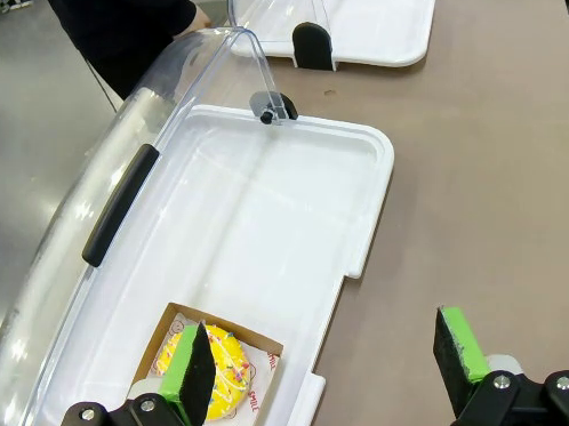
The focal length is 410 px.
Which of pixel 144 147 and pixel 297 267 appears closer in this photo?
pixel 144 147

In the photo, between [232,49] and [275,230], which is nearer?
[232,49]

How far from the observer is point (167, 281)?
0.45 meters

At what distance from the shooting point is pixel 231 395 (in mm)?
350

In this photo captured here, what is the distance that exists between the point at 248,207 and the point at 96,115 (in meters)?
1.98

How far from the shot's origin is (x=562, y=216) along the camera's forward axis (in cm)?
38.5

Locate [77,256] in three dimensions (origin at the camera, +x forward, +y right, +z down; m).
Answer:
(0.264, -0.145, 0.031)

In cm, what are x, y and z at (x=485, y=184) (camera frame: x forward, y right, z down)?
(42.6, 22.4, -3.1)

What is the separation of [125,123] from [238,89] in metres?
0.17

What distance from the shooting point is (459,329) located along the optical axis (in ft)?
0.38

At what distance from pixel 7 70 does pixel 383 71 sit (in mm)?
3459

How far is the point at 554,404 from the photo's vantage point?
7.6cm

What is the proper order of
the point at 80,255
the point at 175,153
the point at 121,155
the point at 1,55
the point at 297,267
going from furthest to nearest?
the point at 1,55
the point at 175,153
the point at 297,267
the point at 121,155
the point at 80,255

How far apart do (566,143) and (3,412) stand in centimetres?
63.4

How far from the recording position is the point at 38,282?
271 millimetres

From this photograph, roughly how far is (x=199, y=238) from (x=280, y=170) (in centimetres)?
12.3

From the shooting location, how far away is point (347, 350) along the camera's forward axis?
1.240ft

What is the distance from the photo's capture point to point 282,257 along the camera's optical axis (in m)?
0.43

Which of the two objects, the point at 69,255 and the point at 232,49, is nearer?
the point at 69,255

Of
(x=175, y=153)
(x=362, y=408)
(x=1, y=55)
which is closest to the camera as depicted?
(x=362, y=408)

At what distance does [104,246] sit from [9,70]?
3.51 meters

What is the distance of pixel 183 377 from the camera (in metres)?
0.11

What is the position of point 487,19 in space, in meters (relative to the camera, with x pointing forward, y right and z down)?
(0.555, 0.321, -0.309)
